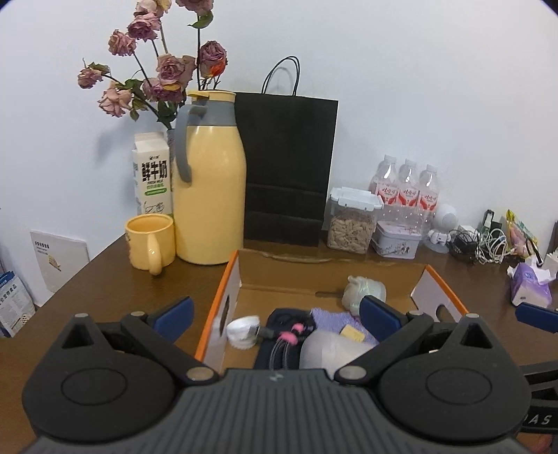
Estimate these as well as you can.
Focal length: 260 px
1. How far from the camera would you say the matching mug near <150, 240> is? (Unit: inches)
Estimated at 15.3 inches.
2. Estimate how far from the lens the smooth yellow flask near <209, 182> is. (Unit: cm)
Around 41.2 centimeters.
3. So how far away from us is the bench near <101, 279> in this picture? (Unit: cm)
Maybe 37.8 centimeters.
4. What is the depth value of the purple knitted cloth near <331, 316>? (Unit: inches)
Roughly 12.9 inches.
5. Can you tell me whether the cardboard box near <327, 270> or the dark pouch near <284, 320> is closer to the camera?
The dark pouch is closest.
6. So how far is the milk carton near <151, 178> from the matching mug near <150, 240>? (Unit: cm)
Just about 17.6 centimeters.
